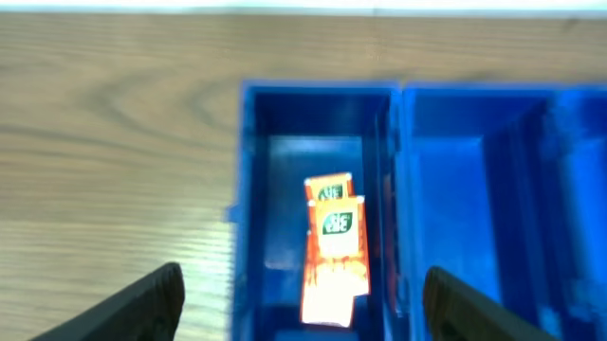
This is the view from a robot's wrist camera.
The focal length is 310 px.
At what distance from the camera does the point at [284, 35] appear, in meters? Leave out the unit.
0.298
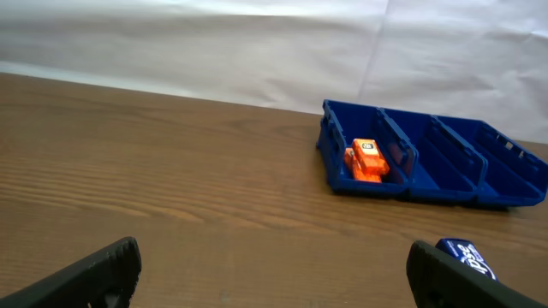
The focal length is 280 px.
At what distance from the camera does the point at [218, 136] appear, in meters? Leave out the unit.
0.488
